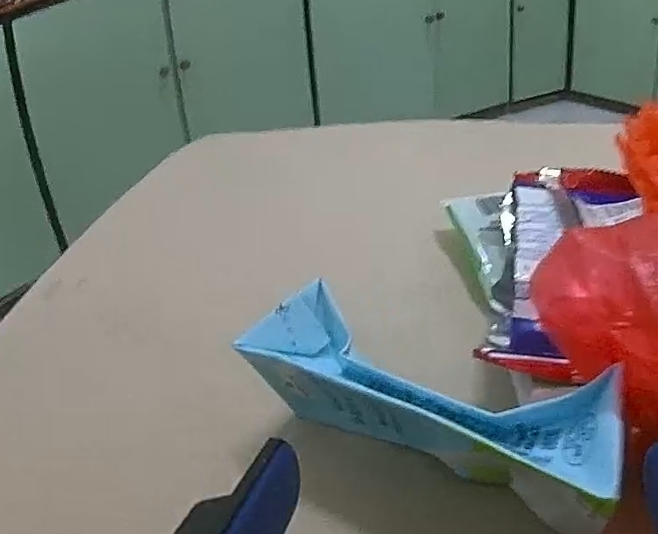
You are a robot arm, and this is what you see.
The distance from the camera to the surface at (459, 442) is 131 millimeters.
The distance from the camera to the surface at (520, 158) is 373 millimeters.
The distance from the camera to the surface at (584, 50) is 2158 millimeters.
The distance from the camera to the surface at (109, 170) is 1408 millimeters.
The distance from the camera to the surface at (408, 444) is 161 millimeters.
